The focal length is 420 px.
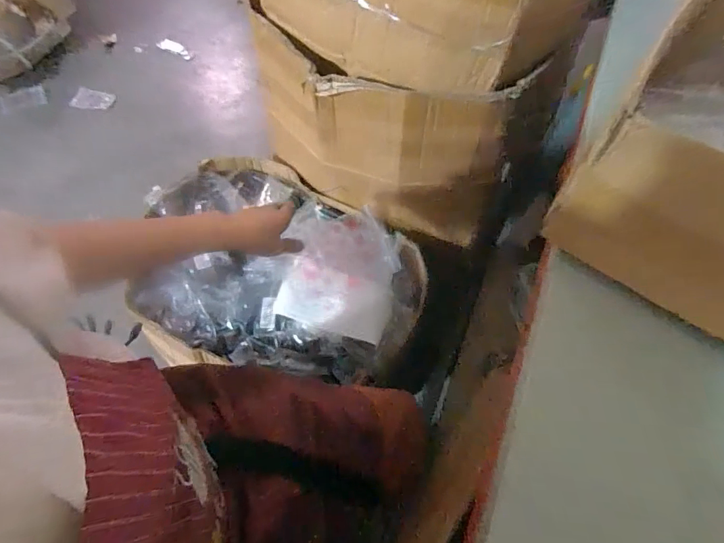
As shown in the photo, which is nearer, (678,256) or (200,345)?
(678,256)

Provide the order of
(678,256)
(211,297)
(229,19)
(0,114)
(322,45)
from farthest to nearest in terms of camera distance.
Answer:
(229,19)
(0,114)
(211,297)
(322,45)
(678,256)

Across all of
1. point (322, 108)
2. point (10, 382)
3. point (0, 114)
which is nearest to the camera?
point (10, 382)

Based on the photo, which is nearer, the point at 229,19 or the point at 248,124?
the point at 248,124

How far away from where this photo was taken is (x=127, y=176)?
1469 mm

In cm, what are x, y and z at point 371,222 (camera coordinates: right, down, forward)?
(1.9, -10.2, 88.4)

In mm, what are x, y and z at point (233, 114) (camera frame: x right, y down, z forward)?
(-487, -589, 1562)

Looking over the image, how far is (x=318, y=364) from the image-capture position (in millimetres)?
771

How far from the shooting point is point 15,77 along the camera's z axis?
1.522 m

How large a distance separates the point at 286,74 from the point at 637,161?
60.8 centimetres

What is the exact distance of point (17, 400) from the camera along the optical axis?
0.551ft

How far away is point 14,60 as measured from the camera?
4.946 feet

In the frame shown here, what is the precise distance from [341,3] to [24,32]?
1.584m

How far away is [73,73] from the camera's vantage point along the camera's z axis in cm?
159.5

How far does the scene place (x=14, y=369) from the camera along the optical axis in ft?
0.564

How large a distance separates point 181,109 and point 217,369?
136.5 centimetres

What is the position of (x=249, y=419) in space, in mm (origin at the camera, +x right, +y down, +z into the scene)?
(-136, 178, 500)

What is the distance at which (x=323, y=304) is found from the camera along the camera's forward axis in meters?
0.784

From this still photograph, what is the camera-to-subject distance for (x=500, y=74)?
1.927 feet

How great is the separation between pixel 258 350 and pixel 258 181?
1.334 ft

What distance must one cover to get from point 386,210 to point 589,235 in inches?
21.42

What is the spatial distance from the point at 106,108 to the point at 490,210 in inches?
58.65
